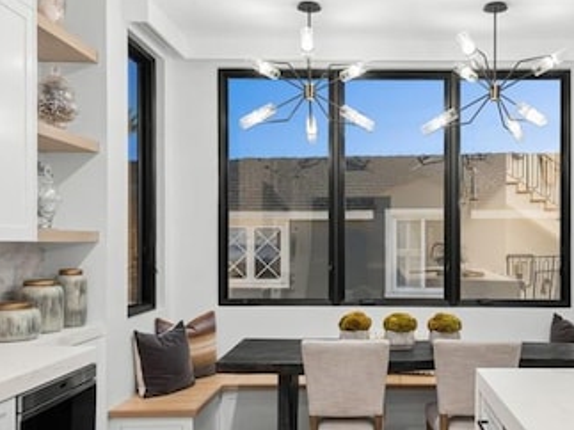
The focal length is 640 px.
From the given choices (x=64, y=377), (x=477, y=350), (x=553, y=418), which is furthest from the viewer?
(x=477, y=350)

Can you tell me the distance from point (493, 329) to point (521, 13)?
2231mm

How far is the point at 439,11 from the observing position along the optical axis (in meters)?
4.00

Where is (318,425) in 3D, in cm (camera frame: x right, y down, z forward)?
(17, 109, 330)

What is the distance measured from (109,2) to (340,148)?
6.14 feet

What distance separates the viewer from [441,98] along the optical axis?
4.81 meters

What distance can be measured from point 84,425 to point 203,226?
7.82 feet

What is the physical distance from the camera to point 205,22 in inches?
176

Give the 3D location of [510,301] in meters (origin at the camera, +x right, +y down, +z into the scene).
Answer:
(1.68, 0.65, 4.63)

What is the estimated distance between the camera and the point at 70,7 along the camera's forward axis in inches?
147

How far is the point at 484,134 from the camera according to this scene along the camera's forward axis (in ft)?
15.5

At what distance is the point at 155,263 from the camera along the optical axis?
4604mm

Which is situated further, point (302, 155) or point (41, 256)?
point (302, 155)

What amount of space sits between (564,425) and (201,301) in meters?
3.80

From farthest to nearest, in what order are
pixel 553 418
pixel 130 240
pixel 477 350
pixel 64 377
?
1. pixel 130 240
2. pixel 477 350
3. pixel 64 377
4. pixel 553 418

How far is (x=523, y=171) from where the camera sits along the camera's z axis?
15.4 feet

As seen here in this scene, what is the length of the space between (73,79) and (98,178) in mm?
542

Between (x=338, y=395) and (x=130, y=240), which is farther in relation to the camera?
(x=130, y=240)

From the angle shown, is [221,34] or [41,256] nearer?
[41,256]

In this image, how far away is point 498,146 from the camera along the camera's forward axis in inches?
185

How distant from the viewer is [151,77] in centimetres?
469

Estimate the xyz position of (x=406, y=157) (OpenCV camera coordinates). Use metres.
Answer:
(0.91, -0.44, 4.82)

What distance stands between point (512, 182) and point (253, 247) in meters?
2.02
